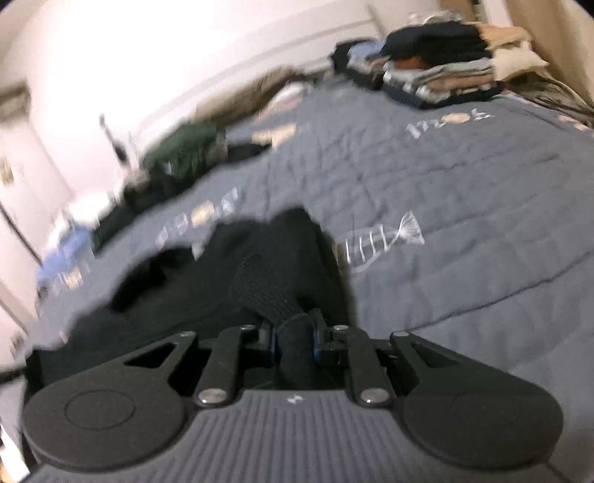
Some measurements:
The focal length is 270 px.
What's the z-distance of pixel 160,121 from the camera? I need it in metres. Answer: ~1.59 m
What depth would a depth sensor at the camera report for pixel 268,175? I need it in metres. Answer: ~0.54 m
Which has the lower depth value, pixel 100,221 or pixel 222,115? Answer: pixel 100,221
Report the point-to-point distance between pixel 312,70 and pixel 222,115. I need it in metres. Answer: ~0.61 m
camera to pixel 77,229 distance pls
I need it in metres. Answer: ~1.02 m
